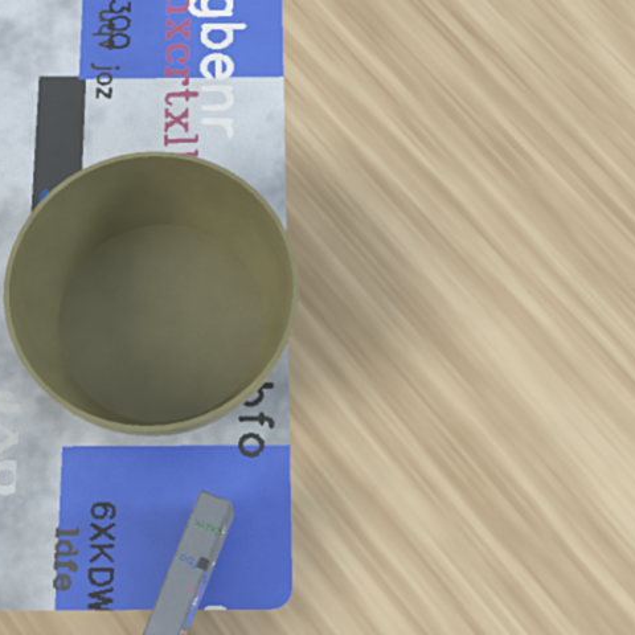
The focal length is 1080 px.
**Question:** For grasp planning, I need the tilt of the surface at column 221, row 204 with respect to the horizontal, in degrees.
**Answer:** Around 76°

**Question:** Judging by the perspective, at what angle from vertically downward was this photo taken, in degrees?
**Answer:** Around 17°

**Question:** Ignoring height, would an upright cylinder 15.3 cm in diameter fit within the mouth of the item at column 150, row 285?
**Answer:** Nope

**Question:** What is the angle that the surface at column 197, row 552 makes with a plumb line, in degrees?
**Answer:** Around 90°

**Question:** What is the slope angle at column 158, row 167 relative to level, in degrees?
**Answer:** Around 85°

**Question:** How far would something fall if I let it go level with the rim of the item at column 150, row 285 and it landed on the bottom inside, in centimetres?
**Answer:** Around 4.4 cm

